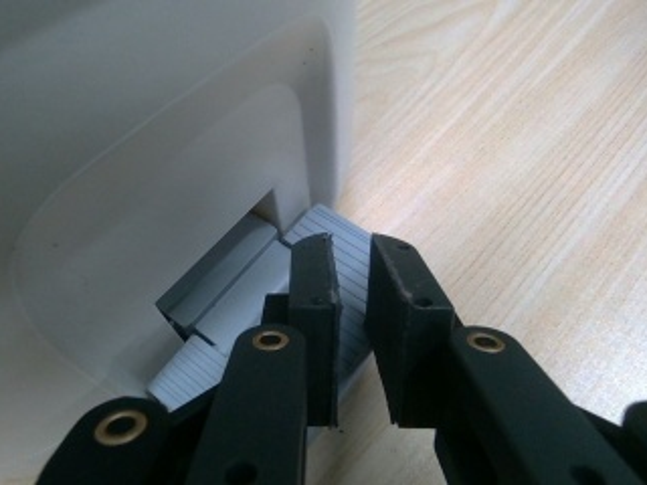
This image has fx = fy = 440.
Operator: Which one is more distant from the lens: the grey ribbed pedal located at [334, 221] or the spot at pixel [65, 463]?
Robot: grey ribbed pedal located at [334, 221]
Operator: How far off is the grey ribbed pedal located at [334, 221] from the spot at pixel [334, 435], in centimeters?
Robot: 5.3
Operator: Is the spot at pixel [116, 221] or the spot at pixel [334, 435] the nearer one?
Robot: spot at pixel [116, 221]
